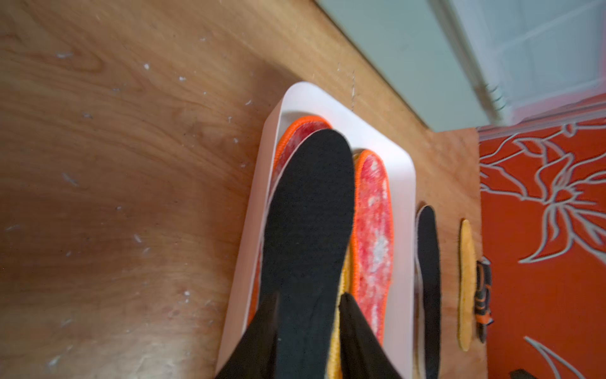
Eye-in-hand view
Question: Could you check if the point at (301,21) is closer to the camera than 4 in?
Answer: no

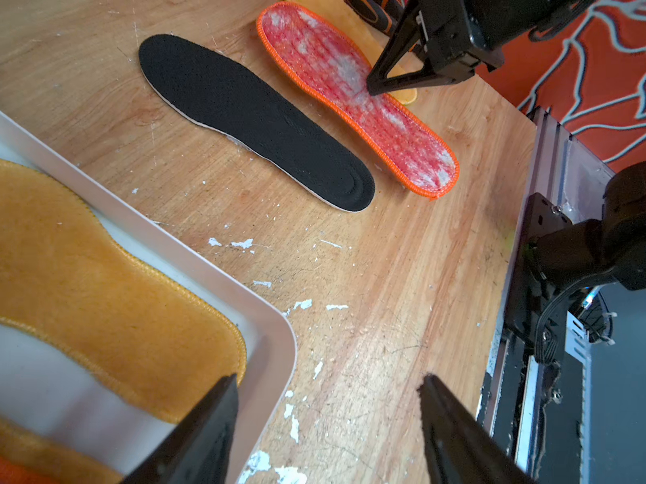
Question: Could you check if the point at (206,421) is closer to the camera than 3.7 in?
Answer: yes

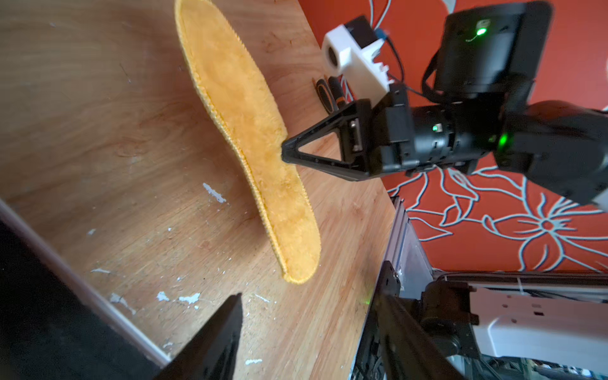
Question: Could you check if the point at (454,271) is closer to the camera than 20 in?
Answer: no

